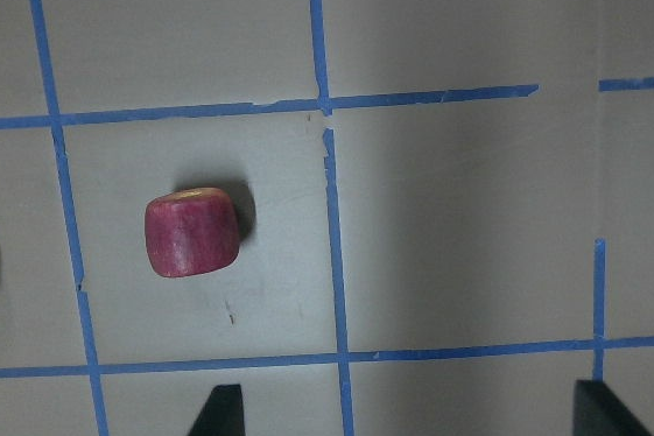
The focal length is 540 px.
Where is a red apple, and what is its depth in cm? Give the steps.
Pixel: (192, 238)
Edges: (146, 239), (237, 224)
Apparent size = √((237 - 146)² + (239 - 224)²) = 92 px
Real size ≈ 7.1 cm
Depth = focal length × real size / apparent size = 540 × 7.1 / 92 = 41.7 cm
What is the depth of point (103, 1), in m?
0.46
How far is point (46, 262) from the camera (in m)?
0.50
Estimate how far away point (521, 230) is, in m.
0.49
